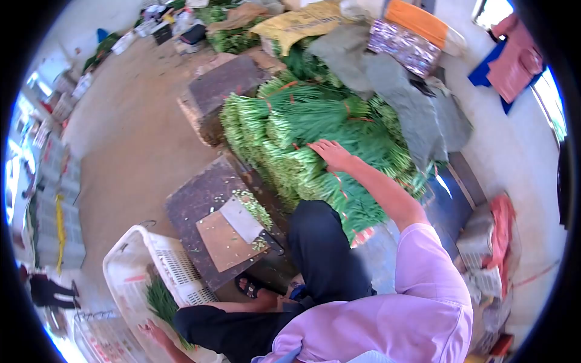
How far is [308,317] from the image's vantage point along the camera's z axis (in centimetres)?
37.1

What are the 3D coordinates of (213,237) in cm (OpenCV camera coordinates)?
(-28.5, 20.9, 64.5)

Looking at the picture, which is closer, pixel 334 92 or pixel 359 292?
pixel 359 292

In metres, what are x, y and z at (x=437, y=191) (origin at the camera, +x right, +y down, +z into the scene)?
(0.994, 0.057, 0.944)

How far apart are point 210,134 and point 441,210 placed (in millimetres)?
1530

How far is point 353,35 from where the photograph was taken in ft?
2.220

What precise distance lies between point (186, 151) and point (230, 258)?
0.855m

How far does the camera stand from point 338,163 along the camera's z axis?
0.580 meters

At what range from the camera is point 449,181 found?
96.7 cm

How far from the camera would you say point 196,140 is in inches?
42.15

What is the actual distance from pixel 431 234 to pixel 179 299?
80.5cm

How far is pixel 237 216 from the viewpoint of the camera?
26.06 inches

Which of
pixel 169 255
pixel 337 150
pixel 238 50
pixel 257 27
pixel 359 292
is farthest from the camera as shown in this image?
pixel 238 50

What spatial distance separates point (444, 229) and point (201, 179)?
1.416 metres

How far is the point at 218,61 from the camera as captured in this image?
50.63 inches

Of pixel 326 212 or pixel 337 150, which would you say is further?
pixel 337 150

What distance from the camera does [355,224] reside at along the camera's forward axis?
82.9cm

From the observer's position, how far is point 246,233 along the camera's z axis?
25.24 inches

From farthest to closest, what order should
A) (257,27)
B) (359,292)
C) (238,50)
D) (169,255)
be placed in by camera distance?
(238,50) > (257,27) > (169,255) > (359,292)

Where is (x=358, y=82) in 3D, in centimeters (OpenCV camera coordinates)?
(31.3, -45.2, 70.6)

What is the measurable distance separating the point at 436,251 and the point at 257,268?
81.2 cm

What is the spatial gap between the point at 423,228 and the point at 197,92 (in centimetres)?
117.8

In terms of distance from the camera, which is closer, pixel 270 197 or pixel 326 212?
pixel 326 212
